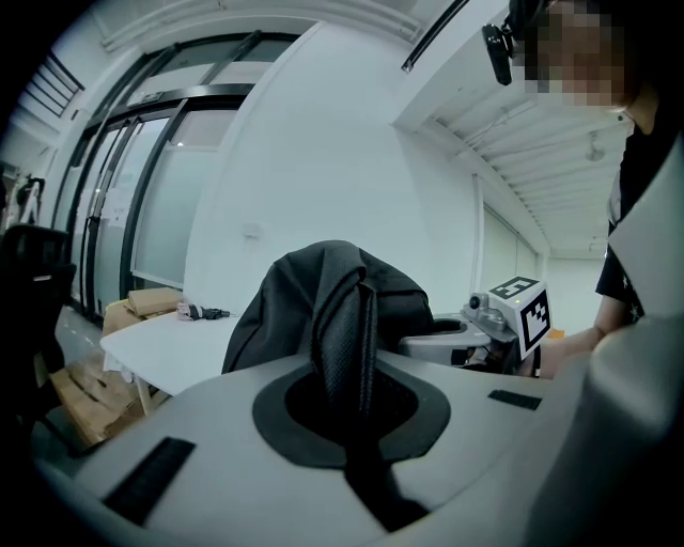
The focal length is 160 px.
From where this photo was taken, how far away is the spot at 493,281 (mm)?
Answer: The depth is 1737mm.
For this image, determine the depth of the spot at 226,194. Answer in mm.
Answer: I'd estimate 787mm.
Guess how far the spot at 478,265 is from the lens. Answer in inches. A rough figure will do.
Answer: It's roughly 53in from the lens.
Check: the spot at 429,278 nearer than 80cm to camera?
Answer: Nope
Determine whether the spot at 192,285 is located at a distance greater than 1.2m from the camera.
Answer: Nope
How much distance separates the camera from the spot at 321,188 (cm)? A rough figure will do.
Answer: Looks like 94cm.
